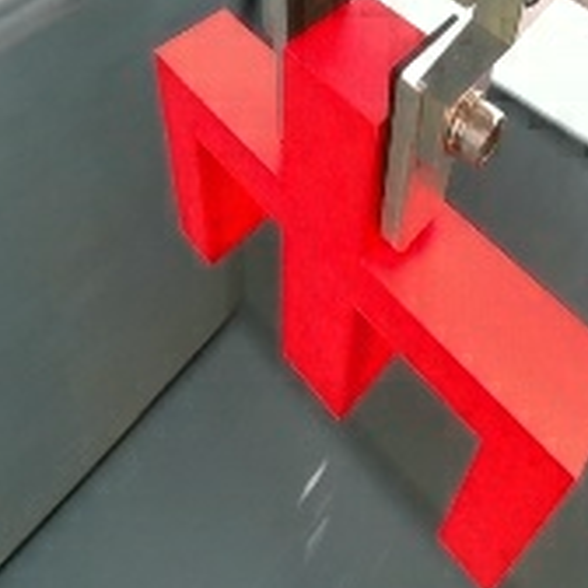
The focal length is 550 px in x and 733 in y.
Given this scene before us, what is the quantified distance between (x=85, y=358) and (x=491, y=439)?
0.323 m

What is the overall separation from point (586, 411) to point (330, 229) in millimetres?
72

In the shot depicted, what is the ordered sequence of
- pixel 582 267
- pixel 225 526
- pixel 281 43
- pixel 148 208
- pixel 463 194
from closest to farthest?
pixel 281 43 < pixel 582 267 < pixel 463 194 < pixel 225 526 < pixel 148 208

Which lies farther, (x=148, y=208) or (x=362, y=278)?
(x=148, y=208)

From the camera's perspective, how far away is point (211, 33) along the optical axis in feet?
0.630

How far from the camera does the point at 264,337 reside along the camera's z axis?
17.76 inches

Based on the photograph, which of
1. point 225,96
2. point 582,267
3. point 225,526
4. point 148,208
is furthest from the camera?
point 148,208

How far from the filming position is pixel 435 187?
5.18 inches

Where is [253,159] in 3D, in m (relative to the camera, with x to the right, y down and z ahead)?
(-0.012, -0.031, 0.167)

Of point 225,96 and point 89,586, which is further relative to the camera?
point 89,586

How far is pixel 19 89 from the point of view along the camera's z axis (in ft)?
1.168

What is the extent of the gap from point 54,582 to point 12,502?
48 millimetres

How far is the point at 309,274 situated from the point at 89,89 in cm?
27.6

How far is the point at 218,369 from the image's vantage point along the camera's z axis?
439mm

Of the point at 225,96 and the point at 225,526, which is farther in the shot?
the point at 225,526

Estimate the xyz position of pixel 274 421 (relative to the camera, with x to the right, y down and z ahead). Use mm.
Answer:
(-14, 72, 416)

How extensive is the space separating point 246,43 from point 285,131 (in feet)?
0.184

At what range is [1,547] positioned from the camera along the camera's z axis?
0.369m

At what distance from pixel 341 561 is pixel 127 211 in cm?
23.7

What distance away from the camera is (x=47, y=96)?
1.200 feet

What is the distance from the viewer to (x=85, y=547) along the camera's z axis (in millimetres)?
378

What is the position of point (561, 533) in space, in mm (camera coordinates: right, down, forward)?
(164, 110, 328)

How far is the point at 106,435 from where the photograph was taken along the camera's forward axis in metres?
0.402
